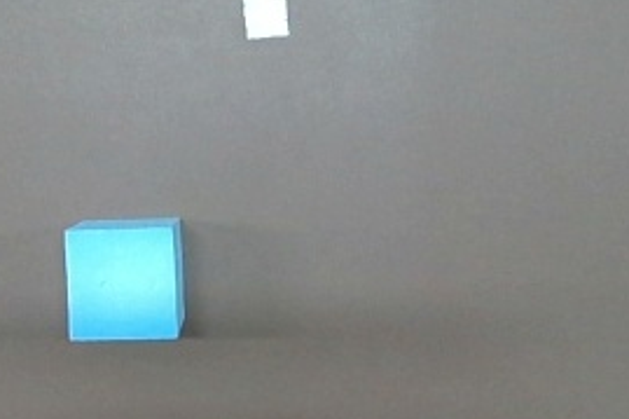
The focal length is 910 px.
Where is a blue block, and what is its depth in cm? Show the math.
Pixel: (125, 263)
Edges: (122, 221), (127, 341)
Apparent size = sqrt((127 - 122)^2 + (341 - 221)^2) = 120 px
Real size ≈ 6.4 cm
Distance = focal length * real size / apparent size = 910 * 6.4 / 120 = 48.5 cm
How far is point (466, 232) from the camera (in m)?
0.528
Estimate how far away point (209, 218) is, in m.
0.534
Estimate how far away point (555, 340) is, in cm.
53.6
